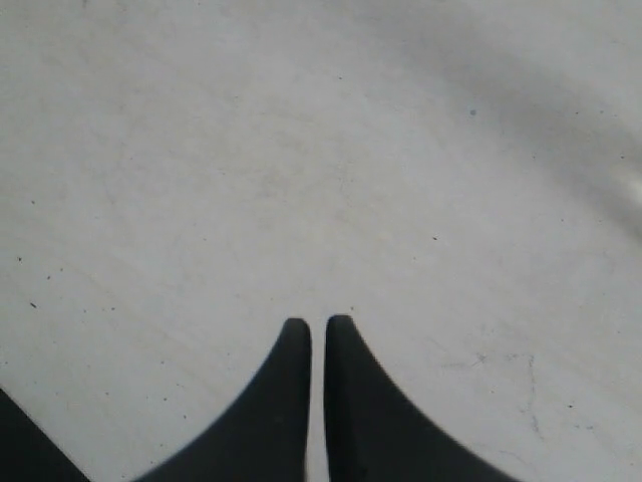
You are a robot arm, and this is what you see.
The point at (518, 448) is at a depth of 29.7 centimetres.
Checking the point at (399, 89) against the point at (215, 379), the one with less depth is the point at (215, 379).
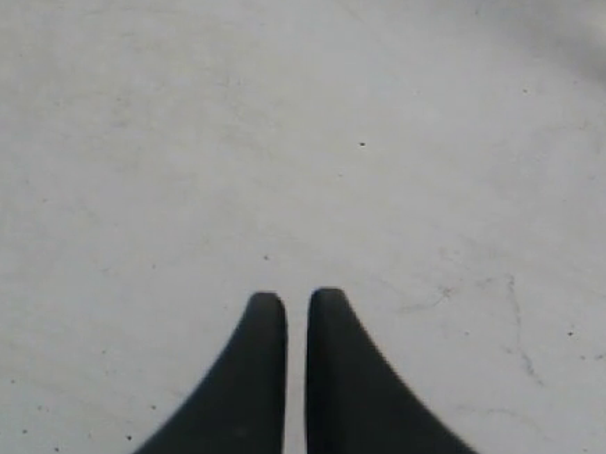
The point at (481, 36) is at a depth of 34.6 centimetres.
